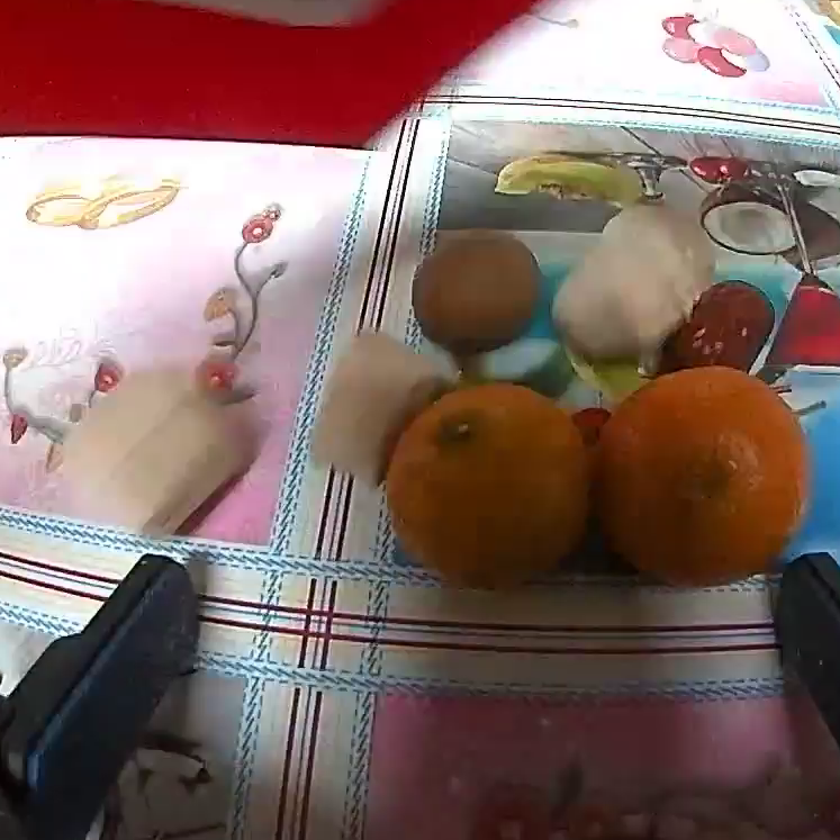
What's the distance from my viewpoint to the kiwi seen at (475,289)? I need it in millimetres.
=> 128
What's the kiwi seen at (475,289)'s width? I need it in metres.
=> 0.026
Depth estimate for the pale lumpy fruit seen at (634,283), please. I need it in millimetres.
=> 146
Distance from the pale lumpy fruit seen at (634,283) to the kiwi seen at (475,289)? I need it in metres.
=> 0.038
